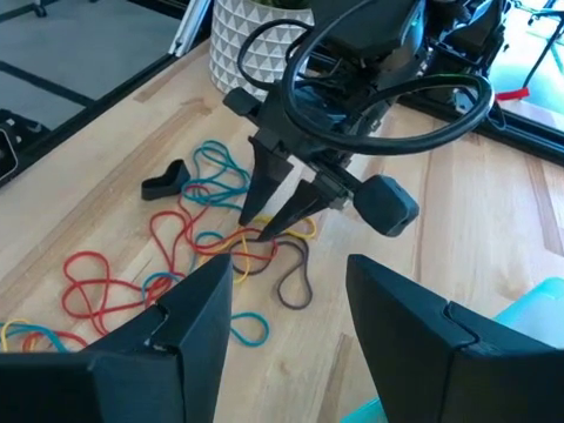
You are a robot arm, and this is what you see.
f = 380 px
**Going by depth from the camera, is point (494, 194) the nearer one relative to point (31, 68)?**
yes

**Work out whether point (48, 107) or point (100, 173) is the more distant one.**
point (48, 107)

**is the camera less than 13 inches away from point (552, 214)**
no

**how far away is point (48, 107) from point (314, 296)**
69.2 inches

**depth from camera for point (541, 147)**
22.5 inches

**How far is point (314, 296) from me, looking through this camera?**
12.8 inches

